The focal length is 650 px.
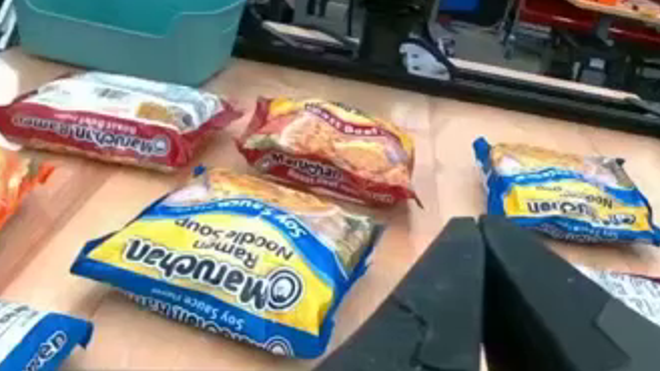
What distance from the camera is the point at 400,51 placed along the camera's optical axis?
0.74 m

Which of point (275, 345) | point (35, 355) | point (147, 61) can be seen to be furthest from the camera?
point (147, 61)

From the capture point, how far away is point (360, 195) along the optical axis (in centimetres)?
46.9

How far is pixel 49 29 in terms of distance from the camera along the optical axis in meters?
0.62

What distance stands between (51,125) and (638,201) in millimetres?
441

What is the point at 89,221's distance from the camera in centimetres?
41.5

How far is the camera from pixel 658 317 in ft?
1.15

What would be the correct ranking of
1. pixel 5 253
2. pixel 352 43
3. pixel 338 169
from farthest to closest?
pixel 352 43 > pixel 338 169 > pixel 5 253

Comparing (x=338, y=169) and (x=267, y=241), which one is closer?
(x=267, y=241)

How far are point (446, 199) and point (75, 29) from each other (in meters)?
0.37

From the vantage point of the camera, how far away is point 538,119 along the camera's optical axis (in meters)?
0.72

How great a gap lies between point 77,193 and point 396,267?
0.692 ft

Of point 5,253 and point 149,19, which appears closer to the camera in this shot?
point 5,253

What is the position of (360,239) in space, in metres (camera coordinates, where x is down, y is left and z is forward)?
(0.031, -0.018, 0.378)

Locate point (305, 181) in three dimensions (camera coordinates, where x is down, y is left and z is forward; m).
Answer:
(-0.004, 0.016, 0.473)

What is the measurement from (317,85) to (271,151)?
25.8cm

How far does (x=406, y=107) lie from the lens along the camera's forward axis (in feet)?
2.25

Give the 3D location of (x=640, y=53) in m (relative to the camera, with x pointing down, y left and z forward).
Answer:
(-0.626, -1.480, 2.901)

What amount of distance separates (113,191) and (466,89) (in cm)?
42.6

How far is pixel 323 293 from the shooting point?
0.34 meters

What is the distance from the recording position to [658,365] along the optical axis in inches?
2.25

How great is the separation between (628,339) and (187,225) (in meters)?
0.32

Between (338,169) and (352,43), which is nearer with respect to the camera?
(338,169)
